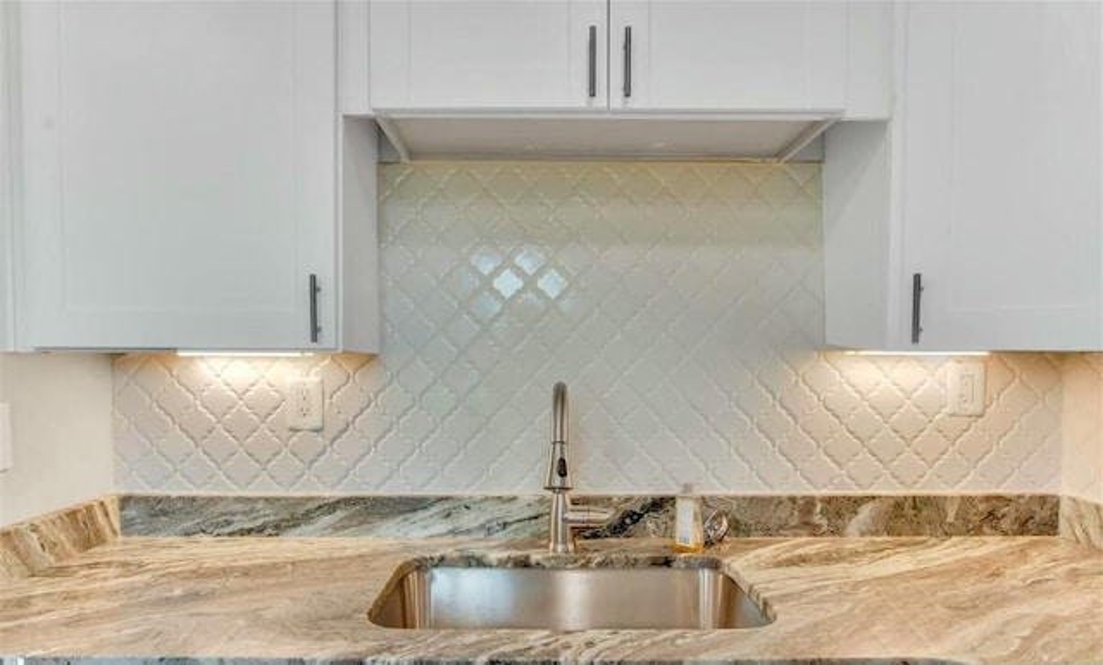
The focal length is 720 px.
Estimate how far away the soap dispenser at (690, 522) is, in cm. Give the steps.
Edges: (689, 483), (688, 553)
Real size ≈ 14.4 cm
Size in the image = √((689 − 688)² + (553 − 483)²) = 70 px
Depth = focal length × real size / size in the image = 720 × 14.4 / 70 = 148.1 cm
